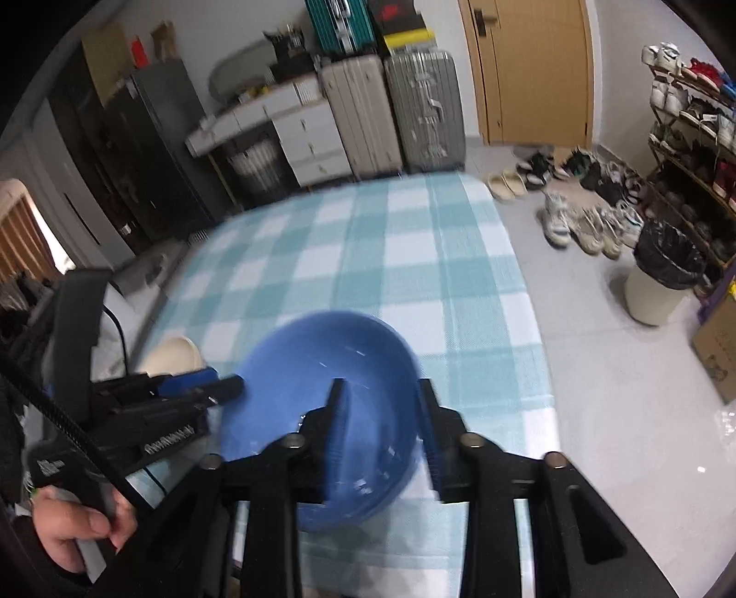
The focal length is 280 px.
Tell me how far it is between the tabletop at (415, 257) and the point at (424, 530). Report lengths in centimetres.
35
Tell me how far it is between the point at (373, 180) and the blue bowl at (288, 376). Report lengths in centimetres.
152
Tell me how far it is between the point at (324, 325) and the point at (411, 204). Report lengths in centimetres.
35
Tell me how far it is between the point at (215, 181) and the point at (326, 482). Report lengths in centimetres.
225
Work out how far the point at (373, 180) is from the camera's viewpoint. Report lengths in centimetres.
151
Which has the larger distance to the camera, the tabletop at (415, 257) or the point at (424, 530)?
tabletop at (415, 257)
